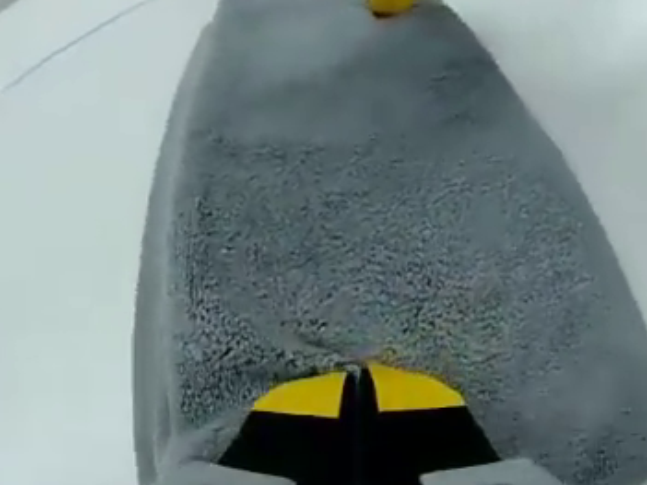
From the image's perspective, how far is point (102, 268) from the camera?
0.167 meters

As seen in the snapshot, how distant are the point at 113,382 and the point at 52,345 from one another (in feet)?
0.142

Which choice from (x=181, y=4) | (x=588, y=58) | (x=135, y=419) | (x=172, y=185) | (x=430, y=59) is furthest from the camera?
(x=181, y=4)

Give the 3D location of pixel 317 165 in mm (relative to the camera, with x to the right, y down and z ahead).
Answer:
(-3, -31, 157)

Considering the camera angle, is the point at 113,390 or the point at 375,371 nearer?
the point at 375,371

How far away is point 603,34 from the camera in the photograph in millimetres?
229

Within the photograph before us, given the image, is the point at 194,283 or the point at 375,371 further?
the point at 194,283

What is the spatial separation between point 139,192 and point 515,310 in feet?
0.595

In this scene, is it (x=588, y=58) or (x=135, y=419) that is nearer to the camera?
(x=135, y=419)

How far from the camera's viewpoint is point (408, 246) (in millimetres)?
134

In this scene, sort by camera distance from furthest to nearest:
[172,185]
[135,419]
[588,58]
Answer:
[588,58] → [172,185] → [135,419]

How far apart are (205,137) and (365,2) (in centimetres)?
15.5

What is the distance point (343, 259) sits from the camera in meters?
0.135

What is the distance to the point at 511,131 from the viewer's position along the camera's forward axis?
0.155 m

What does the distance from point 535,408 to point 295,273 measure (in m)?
0.091

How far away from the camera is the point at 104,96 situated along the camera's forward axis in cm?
24.6

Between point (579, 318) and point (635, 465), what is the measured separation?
0.059 metres

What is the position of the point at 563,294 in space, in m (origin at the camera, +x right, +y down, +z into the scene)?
(0.081, 0.020, 0.115)

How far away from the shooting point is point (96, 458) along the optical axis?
4.77 inches

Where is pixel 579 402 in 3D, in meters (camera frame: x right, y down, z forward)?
(0.078, 0.054, 0.096)

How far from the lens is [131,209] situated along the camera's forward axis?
0.183 meters

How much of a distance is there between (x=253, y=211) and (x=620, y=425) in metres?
0.153

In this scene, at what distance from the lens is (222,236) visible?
145 mm
